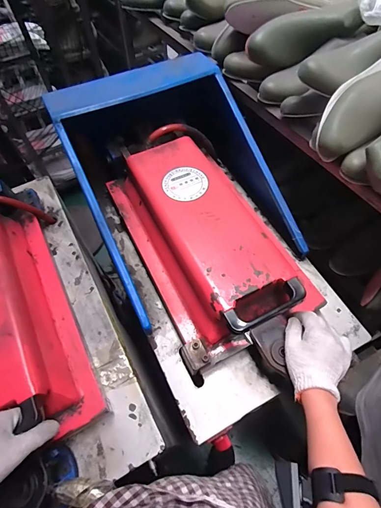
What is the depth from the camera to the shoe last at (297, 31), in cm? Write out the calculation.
Edges: (248, 58), (358, 3)
Real span across the view ≈ 26.0 cm
Span in pixels = √((358 - 248)² + (58 - 3)²) = 123 px
Focal length ≈ 310 px
Distance from the camera = focal length · real span / span in pixels = 310 · 26.0 / 123 = 65.5 cm
